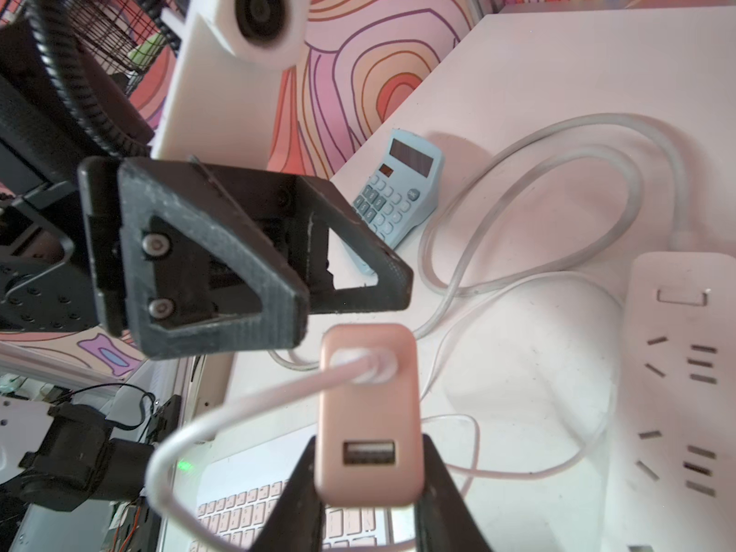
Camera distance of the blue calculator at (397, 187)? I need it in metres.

0.357 m

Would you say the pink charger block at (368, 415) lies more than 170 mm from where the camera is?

No

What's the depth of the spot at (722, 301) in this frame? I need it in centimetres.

14.0 cm

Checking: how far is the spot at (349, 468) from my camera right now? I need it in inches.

2.9 in

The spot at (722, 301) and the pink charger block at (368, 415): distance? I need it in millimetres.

177 mm

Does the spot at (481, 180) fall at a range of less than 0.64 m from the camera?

Yes

